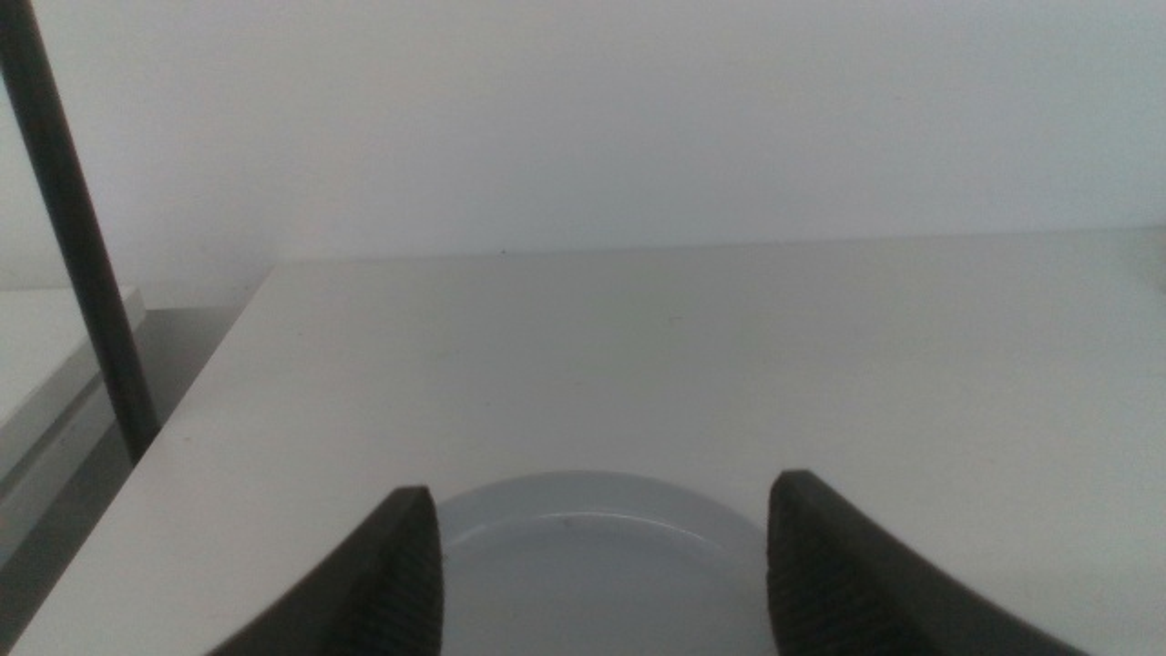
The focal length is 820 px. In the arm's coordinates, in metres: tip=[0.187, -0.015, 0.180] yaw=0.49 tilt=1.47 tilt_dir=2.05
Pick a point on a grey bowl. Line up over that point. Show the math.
Grey bowl: pixel (583, 545)
Going straight down, the gripper lands: below the picture
Gap right in the picture ~ 0.001 m
Gap up in the picture ~ 0.183 m
Picture right, in the arm's axes = (cos(yaw), sin(yaw)) = (cos(0.49), sin(0.49)) = (0.882, 0.471)
Picture up, in the arm's axes = (-sin(yaw), cos(yaw)) = (-0.471, 0.882)
Move = gap right * picture right + gap up * picture up = 0.001 * (0.882, 0.471) + 0.183 * (-0.471, 0.882) = (-0.085, 0.162) m
Goal = tip + move = (0.187, -0.015) + (-0.085, 0.162) = (0.102, 0.147) m
Distance to move = sqrt((-0.085)**2 + 0.162**2) = 0.183 m
Lined up to begin with (within 0.02 m)? 0.183 >= 0.02, so no
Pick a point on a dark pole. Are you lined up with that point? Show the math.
Dark pole: pixel (82, 237)
Going straight down, the gripper lands: below the picture
Gap right in the picture ~ -0.241 m
Gap up in the picture ~ 0.284 m
Picture right, in the arm's axes = (cos(yaw), sin(yaw)) = (cos(0.49), sin(0.49)) = (0.882, 0.471)
Picture up, in the arm's axes = (-sin(yaw), cos(yaw)) = (-0.471, 0.882)
Move = gap right * picture right + gap up * picture up = -0.241 * (0.882, 0.471) + 0.284 * (-0.471, 0.882) = (-0.346, 0.137) m
Goal = tip + move = (0.187, -0.015) + (-0.346, 0.137) = (-0.159, 0.122) m
Distance to move = sqrt((-0.346)**2 + 0.137**2) = 0.372 m
Lined up (within 0.02 m)? 0.372 >= 0.02, so no
